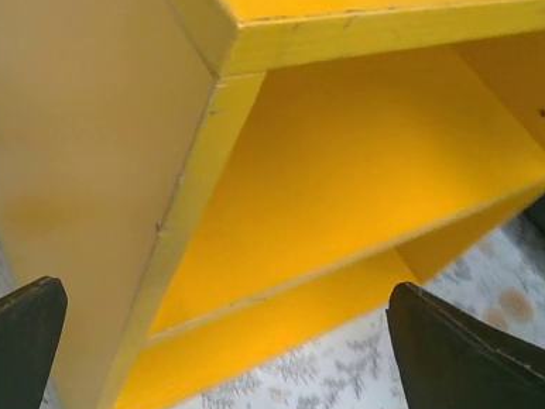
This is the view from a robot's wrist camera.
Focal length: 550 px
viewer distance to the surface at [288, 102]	32.0 centimetres
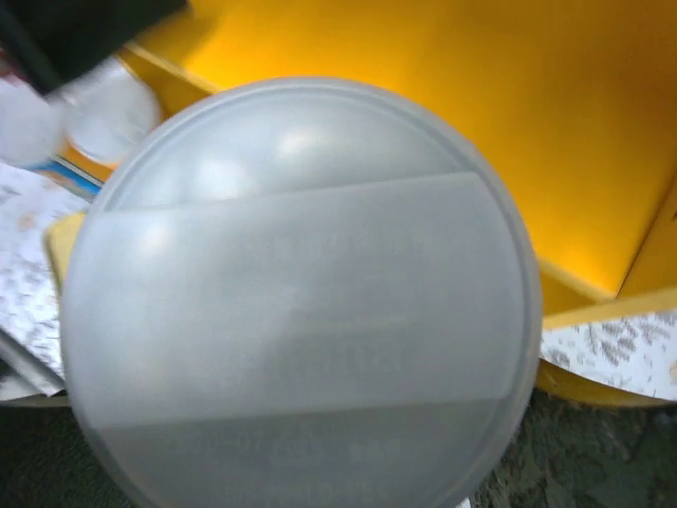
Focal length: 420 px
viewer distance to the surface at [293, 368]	5.9 centimetres
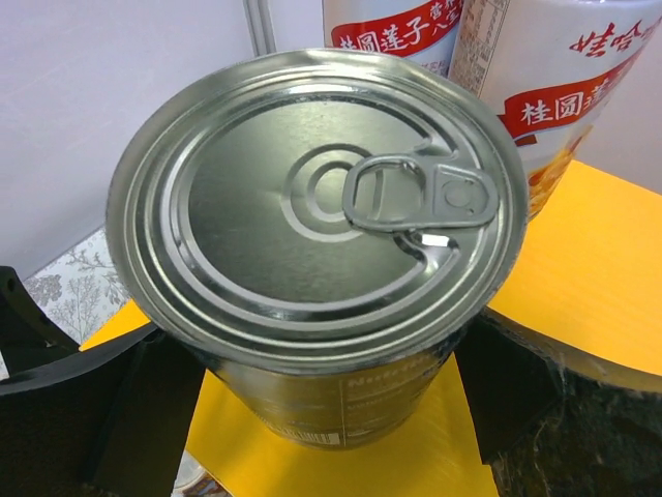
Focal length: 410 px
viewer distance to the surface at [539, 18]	12.2 centimetres
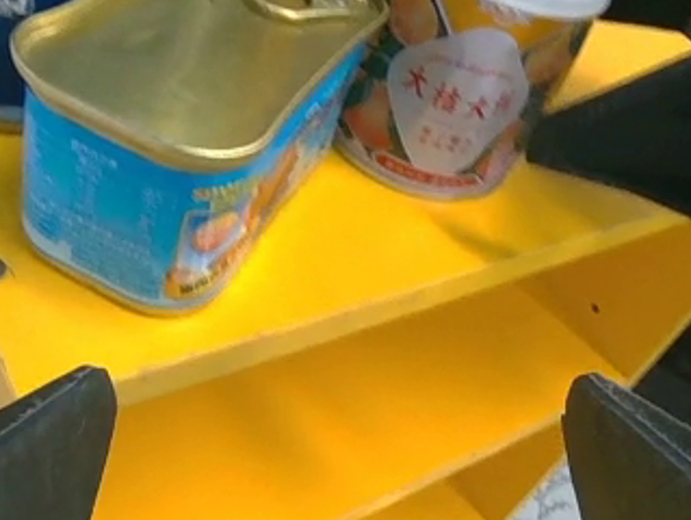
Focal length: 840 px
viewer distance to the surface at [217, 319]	19.4 centimetres
